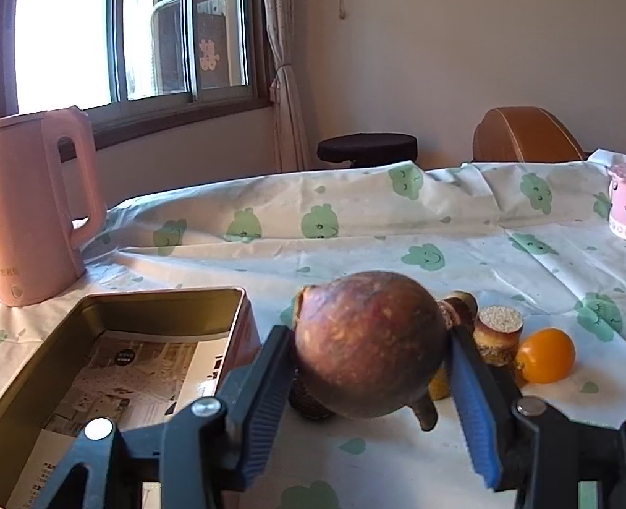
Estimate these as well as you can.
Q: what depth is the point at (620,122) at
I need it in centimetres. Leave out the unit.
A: 182.8
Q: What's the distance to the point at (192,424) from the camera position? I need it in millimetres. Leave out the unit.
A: 75
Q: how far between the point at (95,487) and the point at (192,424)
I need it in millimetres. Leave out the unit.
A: 27
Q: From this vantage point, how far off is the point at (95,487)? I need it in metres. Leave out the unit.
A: 0.054
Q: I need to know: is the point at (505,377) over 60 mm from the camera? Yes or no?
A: Yes.
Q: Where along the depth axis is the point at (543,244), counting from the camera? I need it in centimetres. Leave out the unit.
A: 36.1
